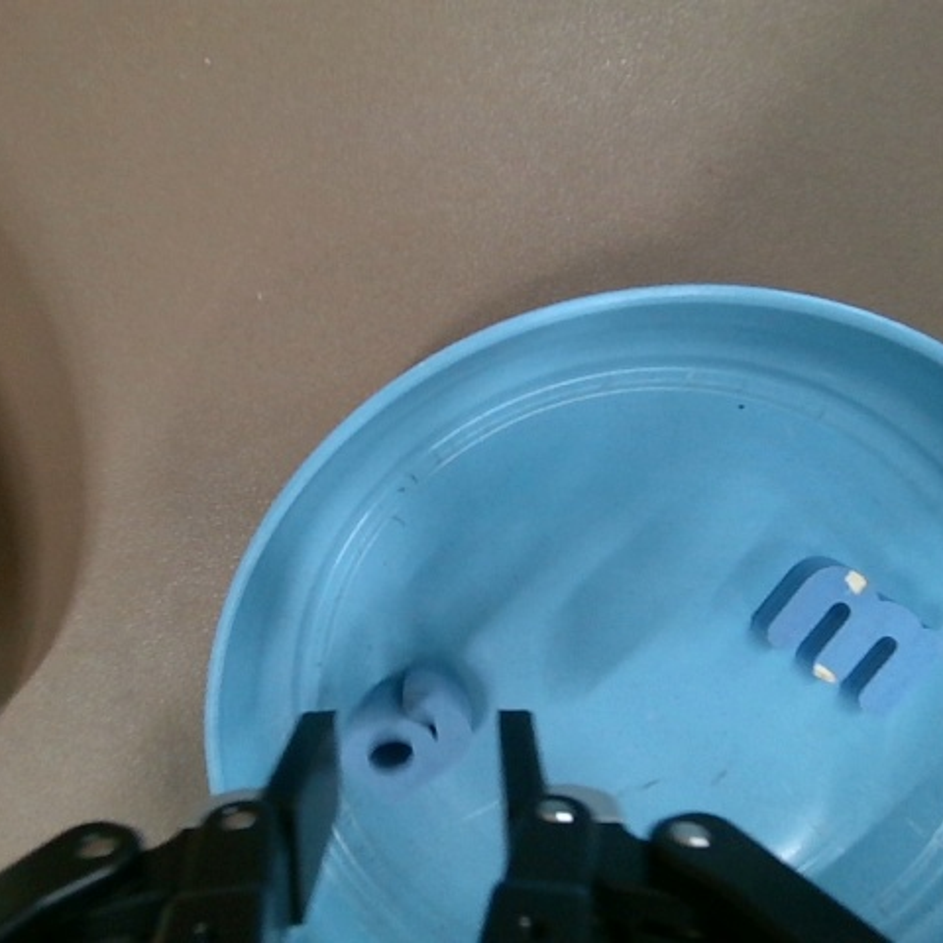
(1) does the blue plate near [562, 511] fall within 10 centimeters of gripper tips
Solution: yes
